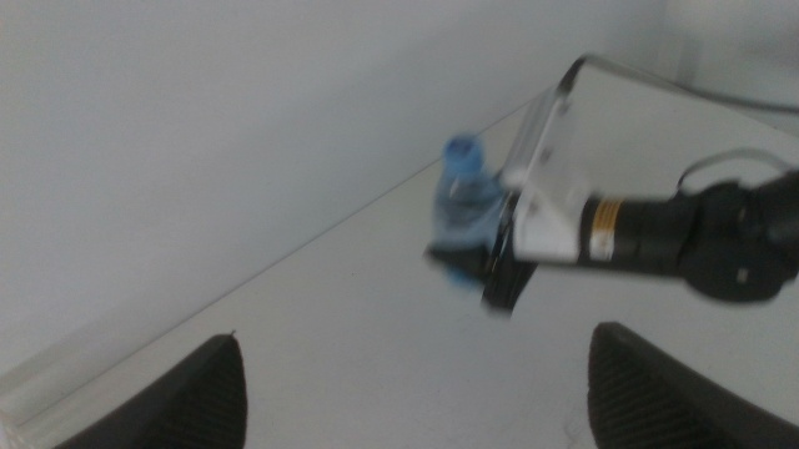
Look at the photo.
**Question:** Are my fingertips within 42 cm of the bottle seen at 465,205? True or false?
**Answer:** true

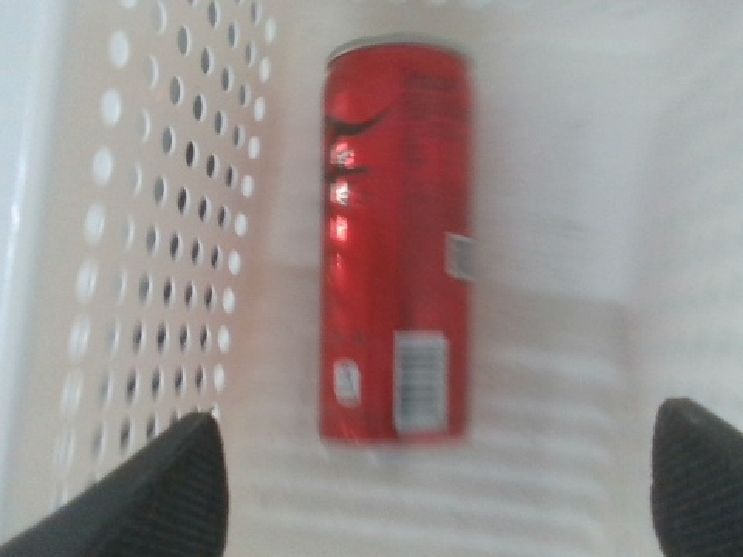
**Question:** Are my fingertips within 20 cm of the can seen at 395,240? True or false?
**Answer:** true

